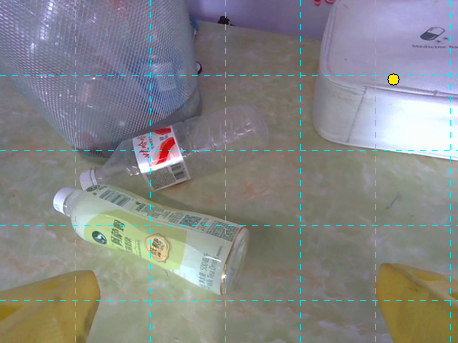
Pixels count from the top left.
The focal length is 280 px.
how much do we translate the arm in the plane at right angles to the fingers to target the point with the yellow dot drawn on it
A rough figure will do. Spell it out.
Eighteen centimetres right, then four centimetres up.

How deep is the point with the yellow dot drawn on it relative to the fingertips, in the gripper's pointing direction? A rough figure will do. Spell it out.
Twenty-five centimetres.

